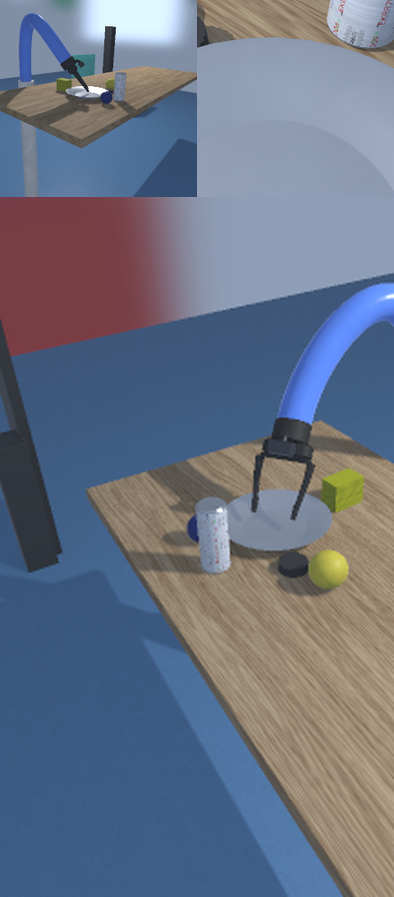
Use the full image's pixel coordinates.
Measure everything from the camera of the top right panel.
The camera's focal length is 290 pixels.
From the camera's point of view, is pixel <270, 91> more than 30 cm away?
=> No.
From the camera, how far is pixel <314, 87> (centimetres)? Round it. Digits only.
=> 17
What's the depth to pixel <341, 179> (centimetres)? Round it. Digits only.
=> 15
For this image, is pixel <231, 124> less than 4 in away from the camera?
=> No.
